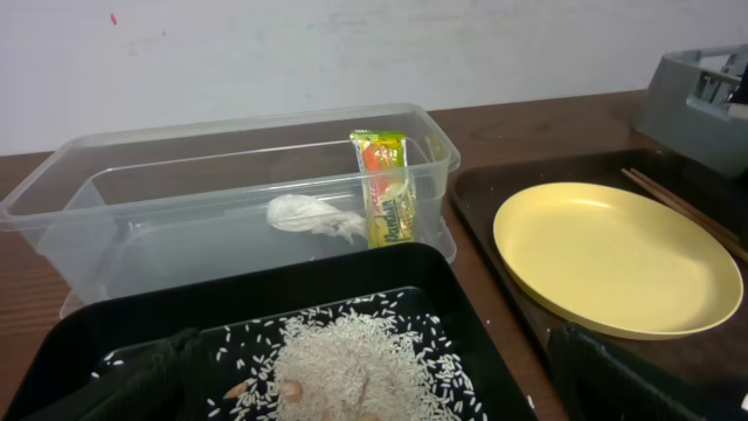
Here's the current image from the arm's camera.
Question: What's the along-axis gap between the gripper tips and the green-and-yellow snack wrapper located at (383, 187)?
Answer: 18.3 centimetres or so.

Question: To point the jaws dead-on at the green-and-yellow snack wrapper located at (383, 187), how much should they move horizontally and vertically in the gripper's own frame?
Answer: Move 0.5 centimetres to the right and 3.3 centimetres down.

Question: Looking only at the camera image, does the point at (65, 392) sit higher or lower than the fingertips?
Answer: The point at (65, 392) is lower in the camera image.

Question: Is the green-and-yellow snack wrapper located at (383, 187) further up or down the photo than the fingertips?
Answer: The green-and-yellow snack wrapper located at (383, 187) is further up in the photo.

